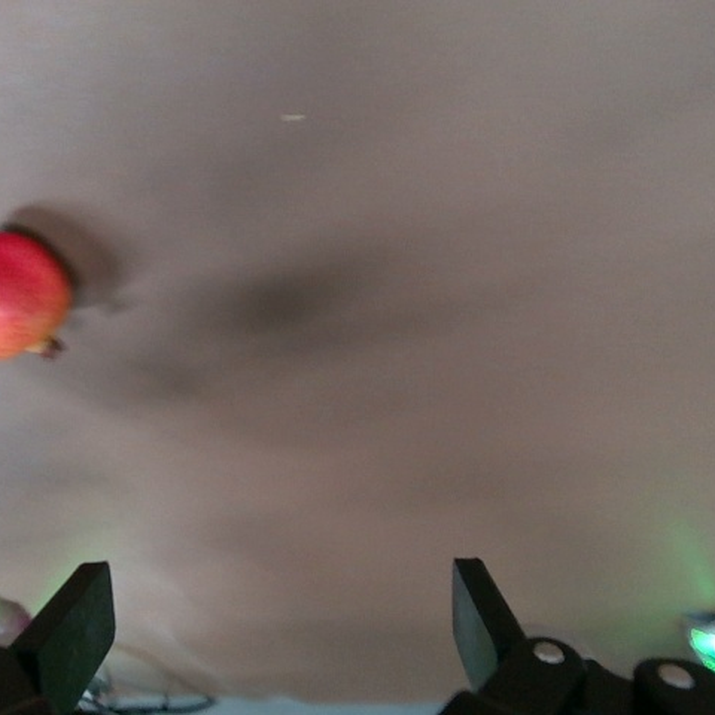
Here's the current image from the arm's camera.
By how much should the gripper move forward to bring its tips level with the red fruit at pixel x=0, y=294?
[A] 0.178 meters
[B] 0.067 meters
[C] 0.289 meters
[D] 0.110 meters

A

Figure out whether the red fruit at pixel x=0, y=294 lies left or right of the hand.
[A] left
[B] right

A

